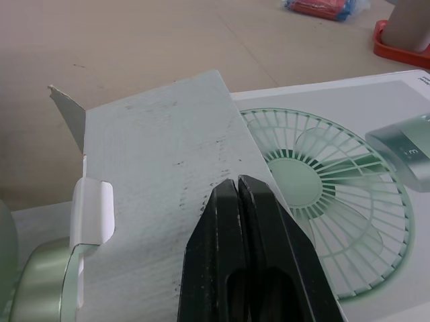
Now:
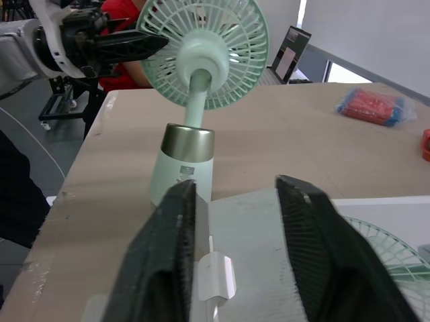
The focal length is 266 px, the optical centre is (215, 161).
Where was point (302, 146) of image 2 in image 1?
[241, 49]
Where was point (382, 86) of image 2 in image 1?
out of view
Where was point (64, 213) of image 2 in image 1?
out of view
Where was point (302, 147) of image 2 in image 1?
[241, 51]
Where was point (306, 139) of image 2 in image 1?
[247, 41]
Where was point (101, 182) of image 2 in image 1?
out of view
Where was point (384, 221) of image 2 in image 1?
[328, 110]
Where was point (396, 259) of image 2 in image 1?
[339, 152]
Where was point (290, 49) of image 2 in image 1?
out of view
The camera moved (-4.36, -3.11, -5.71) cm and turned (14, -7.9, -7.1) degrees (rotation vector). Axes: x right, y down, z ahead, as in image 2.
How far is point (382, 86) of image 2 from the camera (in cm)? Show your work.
Same point in image 1: out of view, so can't triangulate
Depth: about 72.4 cm
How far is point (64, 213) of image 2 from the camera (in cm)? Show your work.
Same point in image 1: out of view, so can't triangulate
Depth: about 32.5 cm
